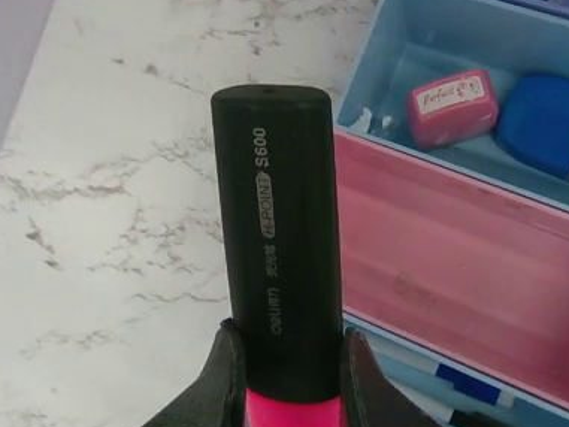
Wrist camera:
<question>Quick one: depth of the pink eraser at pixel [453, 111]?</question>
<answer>26.6 centimetres.</answer>
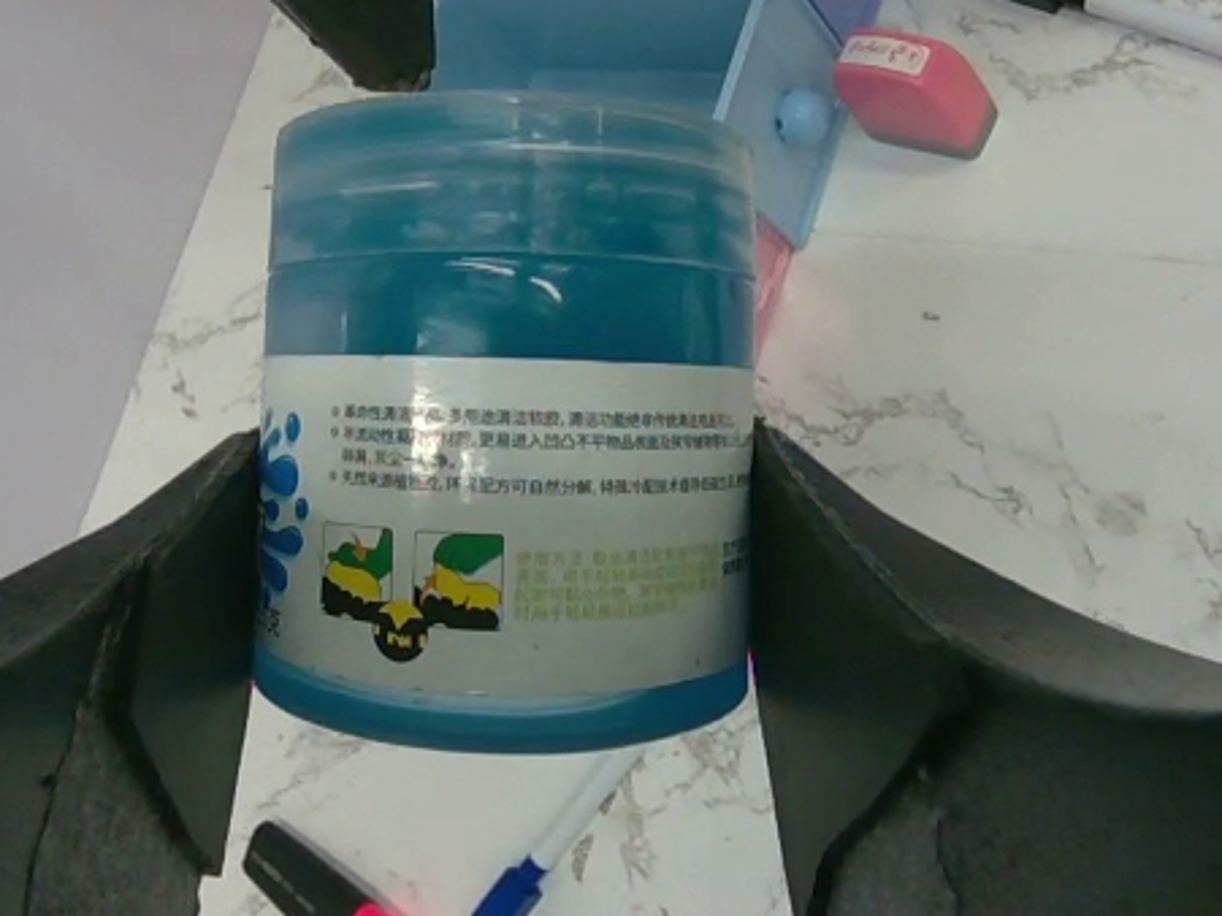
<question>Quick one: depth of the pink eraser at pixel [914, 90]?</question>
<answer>33.8 centimetres.</answer>
